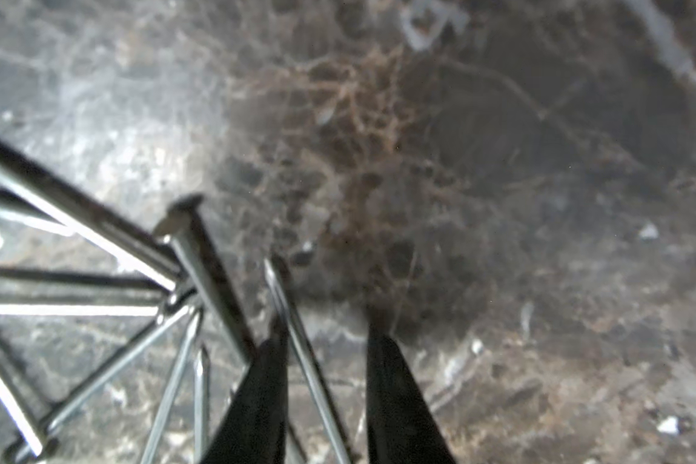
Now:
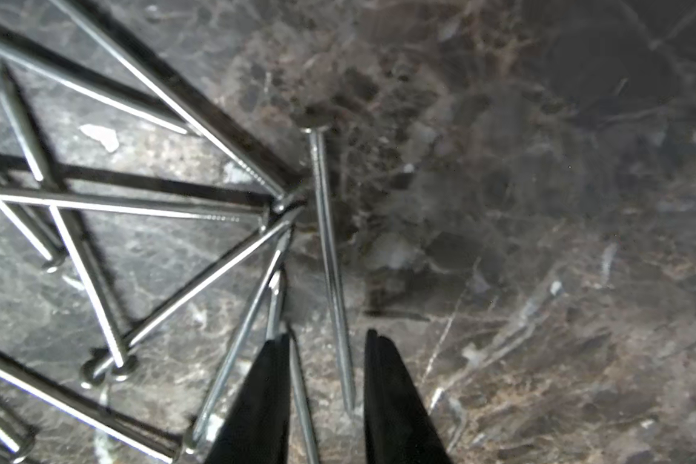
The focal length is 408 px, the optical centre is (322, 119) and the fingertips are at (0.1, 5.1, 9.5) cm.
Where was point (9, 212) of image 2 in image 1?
out of view
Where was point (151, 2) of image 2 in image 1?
[9, 107]
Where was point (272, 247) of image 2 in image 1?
[182, 327]
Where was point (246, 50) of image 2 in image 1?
[117, 146]
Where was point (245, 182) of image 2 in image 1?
[140, 270]
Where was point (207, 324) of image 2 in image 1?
[127, 402]
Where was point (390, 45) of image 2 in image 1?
[266, 132]
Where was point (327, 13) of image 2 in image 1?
[195, 105]
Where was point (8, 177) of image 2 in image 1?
out of view
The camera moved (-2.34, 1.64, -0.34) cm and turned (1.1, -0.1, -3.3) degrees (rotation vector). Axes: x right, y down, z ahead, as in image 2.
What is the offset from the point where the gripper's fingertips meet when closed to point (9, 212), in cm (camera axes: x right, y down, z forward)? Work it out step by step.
In image 1: out of view, so can't triangulate
Depth by eye ≈ 9.1 cm
Right of the camera ≈ -7.0 cm
Down from the camera ≈ 1.9 cm
Offset = (right, down, depth) - fingertips = (-7.0, 1.9, 9.1) - (0.1, 5.1, 9.5) = (-7.1, -3.2, -0.4) cm
Between the fingers? no
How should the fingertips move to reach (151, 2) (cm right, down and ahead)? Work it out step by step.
In image 1: (9, 107)
Lens distortion: small
With the camera's turn undone = (9, 107) rotated by (-1.1, 0.1, 3.3) degrees = (11, 97)
Disparity in x = 11 - 151 = -140 px
Pixels from centre = 11 - 322 = -311 px
Depth = (focal length * move right - pixels from centre * move ahead) / disparity = (408 * (-2.34) - (-311) * (-0.34)) / (-140) = (-954.72 - 105.74) / (-140) = -1060.46 / (-140) = 7.6 cm
Right of the camera ≈ -3.2 cm
Down from the camera ≈ -2.0 cm
Offset = (right, down, depth) - fingertips = (-3.2, -2.0, 7.6) - (0.1, 5.1, 9.5) = (-3.3, -7.1, -1.9) cm
Between the fingers? no
